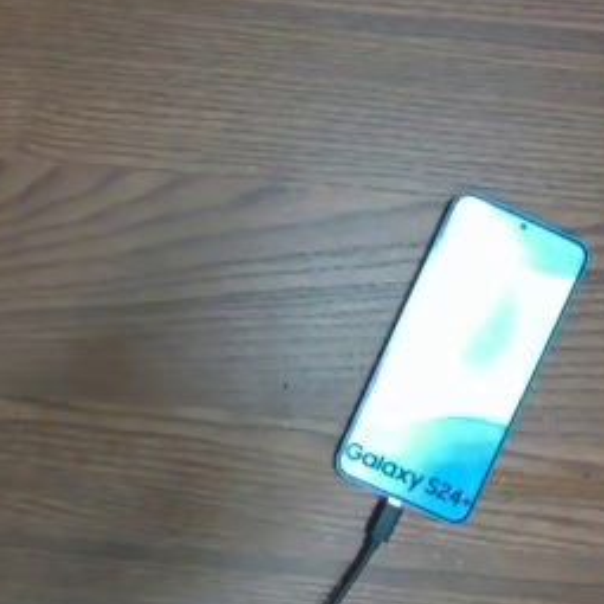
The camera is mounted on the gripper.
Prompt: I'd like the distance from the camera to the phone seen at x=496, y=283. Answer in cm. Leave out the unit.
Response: 38.9

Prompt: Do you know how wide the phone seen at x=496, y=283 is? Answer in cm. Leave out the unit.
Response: 7.4

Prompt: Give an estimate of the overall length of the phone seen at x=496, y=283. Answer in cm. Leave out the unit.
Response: 15.7

